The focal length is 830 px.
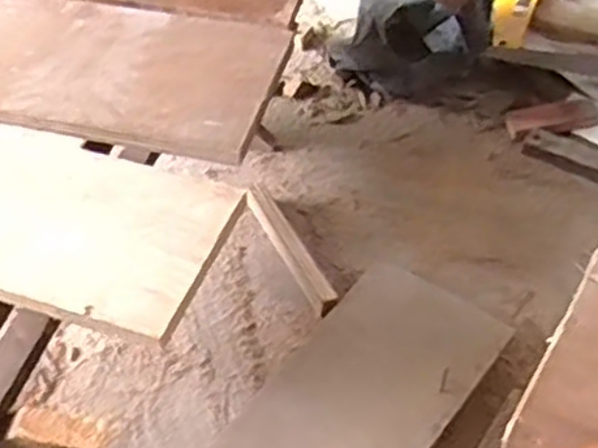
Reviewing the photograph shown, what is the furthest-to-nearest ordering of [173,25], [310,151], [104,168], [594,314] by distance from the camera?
[310,151], [173,25], [104,168], [594,314]

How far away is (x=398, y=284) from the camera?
80.7 centimetres

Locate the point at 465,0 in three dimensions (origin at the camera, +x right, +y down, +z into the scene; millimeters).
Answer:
(210, -283, 1066)

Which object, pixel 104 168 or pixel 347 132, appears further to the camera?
pixel 347 132

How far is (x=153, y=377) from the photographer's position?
2.481 ft

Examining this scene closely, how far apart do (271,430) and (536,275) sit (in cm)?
32.8

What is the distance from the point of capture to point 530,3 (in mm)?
1102

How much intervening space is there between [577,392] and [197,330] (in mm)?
384

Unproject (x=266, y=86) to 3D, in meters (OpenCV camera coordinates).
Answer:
(-0.028, -0.118, 0.709)

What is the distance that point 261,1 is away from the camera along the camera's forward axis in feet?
2.662

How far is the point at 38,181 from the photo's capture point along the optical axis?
0.647m

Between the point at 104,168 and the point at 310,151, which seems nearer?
the point at 104,168

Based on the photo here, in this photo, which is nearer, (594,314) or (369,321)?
(594,314)

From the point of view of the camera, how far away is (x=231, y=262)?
85.3cm

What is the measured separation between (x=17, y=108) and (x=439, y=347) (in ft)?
1.402

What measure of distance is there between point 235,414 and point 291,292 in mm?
143

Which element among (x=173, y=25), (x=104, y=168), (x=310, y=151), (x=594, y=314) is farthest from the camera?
(x=310, y=151)

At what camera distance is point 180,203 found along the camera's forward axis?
620 millimetres

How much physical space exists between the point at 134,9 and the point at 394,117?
36.4cm

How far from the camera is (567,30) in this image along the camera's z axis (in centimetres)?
110.4

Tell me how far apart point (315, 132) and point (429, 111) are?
0.142m

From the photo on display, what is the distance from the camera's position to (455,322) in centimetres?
77.2

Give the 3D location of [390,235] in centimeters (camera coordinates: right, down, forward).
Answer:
(9.5, 1.1, 88.2)
